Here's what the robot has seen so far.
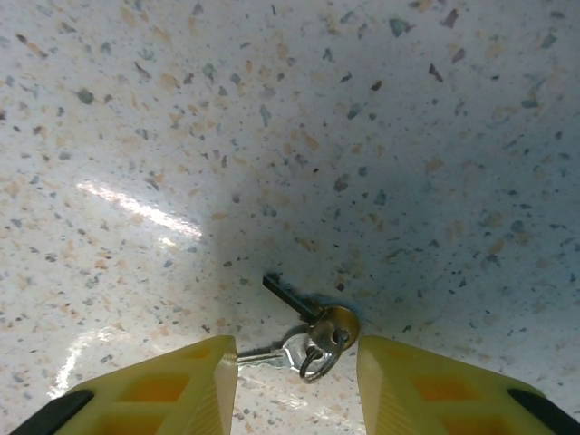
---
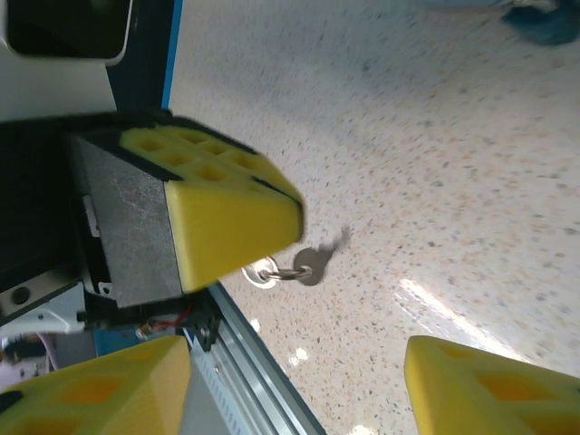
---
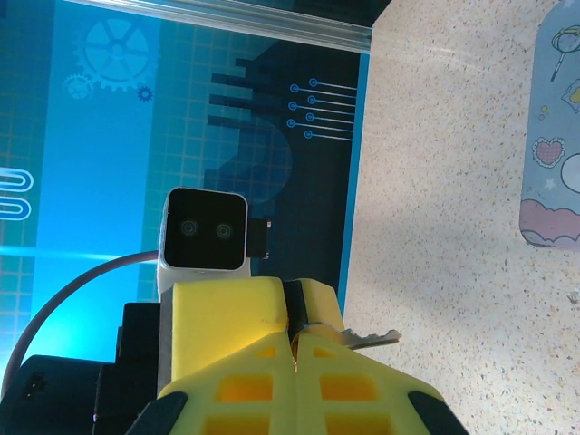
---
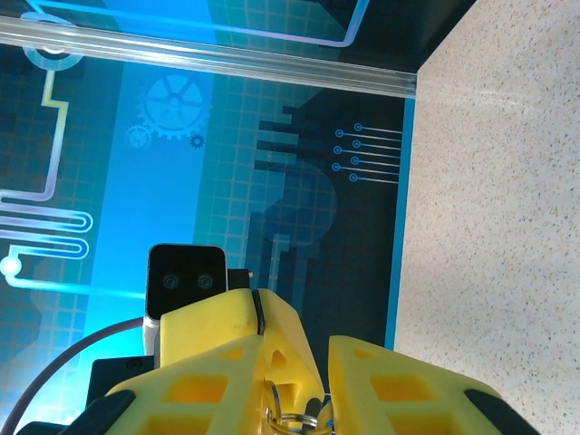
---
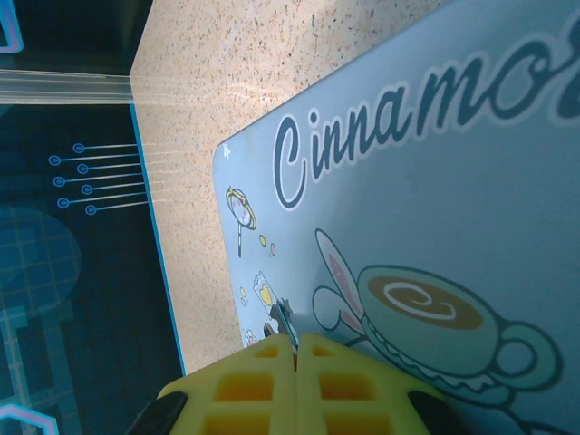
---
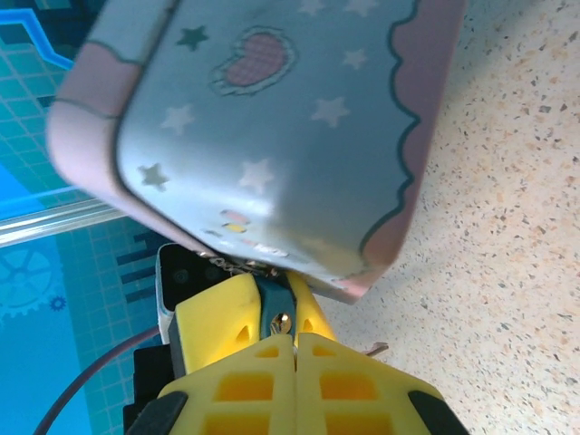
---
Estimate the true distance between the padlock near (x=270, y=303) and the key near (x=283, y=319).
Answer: 0.8 cm
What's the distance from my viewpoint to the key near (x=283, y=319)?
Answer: 12.4 cm
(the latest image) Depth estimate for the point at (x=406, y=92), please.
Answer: 6.4 cm
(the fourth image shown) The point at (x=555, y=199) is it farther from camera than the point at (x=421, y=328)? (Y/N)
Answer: N
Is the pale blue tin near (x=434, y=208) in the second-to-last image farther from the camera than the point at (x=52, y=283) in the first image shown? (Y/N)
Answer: N
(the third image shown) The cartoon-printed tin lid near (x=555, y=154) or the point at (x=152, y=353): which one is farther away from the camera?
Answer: the cartoon-printed tin lid near (x=555, y=154)
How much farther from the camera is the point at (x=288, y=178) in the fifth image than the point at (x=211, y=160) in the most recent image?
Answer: 2.5 cm
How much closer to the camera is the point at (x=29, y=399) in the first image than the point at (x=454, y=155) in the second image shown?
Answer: 8.6 cm
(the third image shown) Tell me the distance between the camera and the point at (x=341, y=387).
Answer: 7.2 cm
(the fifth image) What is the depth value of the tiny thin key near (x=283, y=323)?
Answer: 10.7 cm
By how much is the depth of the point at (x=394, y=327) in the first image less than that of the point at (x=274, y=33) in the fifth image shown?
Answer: 12.4 cm
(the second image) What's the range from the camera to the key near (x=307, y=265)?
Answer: 31.3 cm
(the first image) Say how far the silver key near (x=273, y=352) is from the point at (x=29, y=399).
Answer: 8.7 cm
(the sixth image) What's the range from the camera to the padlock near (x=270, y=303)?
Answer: 12.1 cm
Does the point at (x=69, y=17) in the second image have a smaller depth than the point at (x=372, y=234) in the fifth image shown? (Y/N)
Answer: N
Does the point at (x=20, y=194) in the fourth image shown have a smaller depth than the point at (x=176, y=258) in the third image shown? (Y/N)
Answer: N
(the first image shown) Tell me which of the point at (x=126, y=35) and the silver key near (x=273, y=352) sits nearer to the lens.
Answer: the point at (x=126, y=35)
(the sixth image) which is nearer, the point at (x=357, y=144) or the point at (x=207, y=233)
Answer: the point at (x=357, y=144)
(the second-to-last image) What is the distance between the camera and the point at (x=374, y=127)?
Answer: 6.5 cm
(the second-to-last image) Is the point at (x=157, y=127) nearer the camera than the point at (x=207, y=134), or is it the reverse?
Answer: the point at (x=207, y=134)
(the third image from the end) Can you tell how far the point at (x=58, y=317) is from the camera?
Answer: 69.2 cm
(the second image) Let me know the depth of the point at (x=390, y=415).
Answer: 24.1 cm
